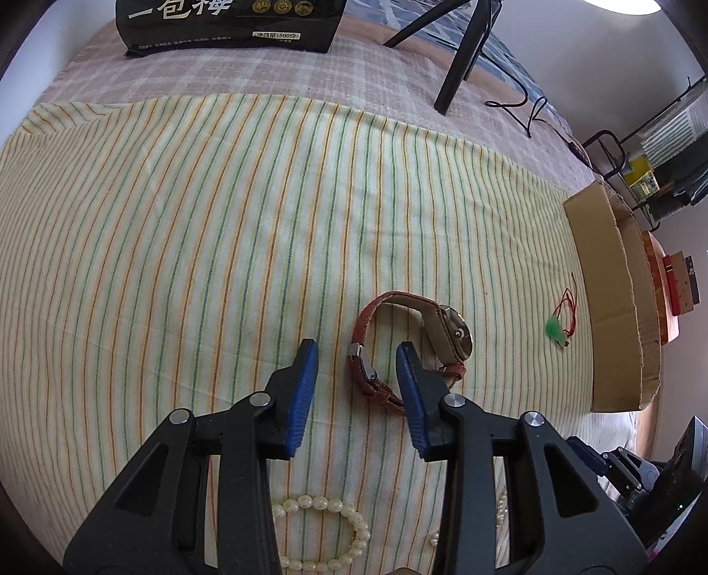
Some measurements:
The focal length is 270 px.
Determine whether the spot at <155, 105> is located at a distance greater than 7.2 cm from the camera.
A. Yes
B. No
A

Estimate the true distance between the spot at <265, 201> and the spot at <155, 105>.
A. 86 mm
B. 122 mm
B

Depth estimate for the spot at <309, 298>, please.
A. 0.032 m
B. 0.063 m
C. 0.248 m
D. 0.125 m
D

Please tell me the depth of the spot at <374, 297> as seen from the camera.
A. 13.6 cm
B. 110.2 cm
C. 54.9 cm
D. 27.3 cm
A

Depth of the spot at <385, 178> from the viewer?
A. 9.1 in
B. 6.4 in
B

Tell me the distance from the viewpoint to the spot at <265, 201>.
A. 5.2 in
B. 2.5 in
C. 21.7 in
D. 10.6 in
A

